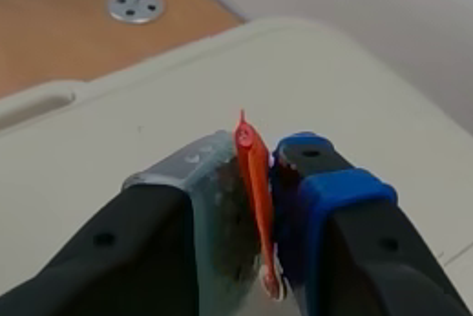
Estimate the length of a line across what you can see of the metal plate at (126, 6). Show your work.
Actual span ≈ 7.1 cm
Edges: (108, 7), (163, 7)
Span in the image = 163 - 108 = 55 px
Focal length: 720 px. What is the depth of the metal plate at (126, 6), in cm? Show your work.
Depth = focal length × actual span / span in the image = 720 × 7.1 / 55 = 92.9 cm
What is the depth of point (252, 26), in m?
0.591
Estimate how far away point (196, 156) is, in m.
0.117
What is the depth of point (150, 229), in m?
0.093
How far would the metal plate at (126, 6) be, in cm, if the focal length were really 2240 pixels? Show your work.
Depth = focal length × actual span / span in the image = 2240 × 7.1 / 55 = 289.2 cm
